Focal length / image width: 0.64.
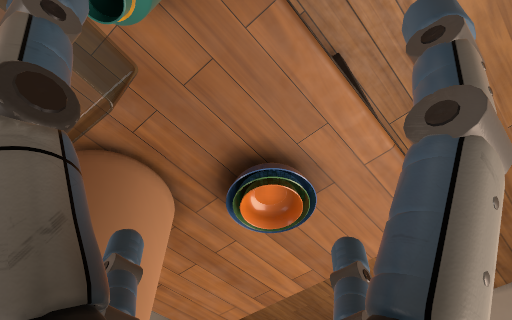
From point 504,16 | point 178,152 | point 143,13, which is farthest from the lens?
point 504,16

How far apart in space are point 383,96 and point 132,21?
1254mm

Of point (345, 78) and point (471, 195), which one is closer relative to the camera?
point (471, 195)

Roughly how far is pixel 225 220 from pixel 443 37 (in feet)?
1.97

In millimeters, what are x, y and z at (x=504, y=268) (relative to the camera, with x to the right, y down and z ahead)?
(1599, 698, 2142)

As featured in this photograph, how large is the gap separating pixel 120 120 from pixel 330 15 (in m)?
0.95

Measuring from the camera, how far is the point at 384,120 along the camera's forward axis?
1.46 meters

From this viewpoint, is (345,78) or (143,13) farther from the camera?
(345,78)

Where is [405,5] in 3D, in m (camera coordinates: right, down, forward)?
(0.528, -0.546, 1.177)

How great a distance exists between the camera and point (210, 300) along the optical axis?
0.82 m

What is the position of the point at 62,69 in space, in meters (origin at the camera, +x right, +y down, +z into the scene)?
(-0.039, -0.018, 0.068)

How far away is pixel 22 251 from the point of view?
0.04 meters

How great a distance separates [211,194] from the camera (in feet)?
1.99

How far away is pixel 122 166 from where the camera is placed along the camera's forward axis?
0.51 metres

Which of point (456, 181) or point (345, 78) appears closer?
point (456, 181)

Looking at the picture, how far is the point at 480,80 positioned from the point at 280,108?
0.44m

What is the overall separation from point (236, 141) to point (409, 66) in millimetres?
1062

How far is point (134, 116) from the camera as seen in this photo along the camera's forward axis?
1.658 feet

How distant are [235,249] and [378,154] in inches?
13.79

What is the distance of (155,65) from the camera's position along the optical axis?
1.499ft

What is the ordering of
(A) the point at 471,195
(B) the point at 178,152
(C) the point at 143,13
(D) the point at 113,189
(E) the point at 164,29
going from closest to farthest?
1. (A) the point at 471,195
2. (C) the point at 143,13
3. (E) the point at 164,29
4. (D) the point at 113,189
5. (B) the point at 178,152

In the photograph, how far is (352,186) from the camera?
59.6cm

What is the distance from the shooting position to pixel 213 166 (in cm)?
56.6
